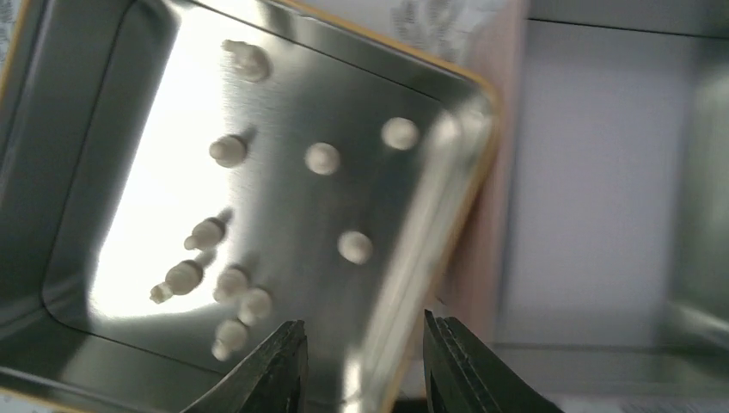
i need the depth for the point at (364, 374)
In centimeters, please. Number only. 20.7
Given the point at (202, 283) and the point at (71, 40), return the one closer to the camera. point at (71, 40)
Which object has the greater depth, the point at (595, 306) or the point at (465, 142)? point at (595, 306)
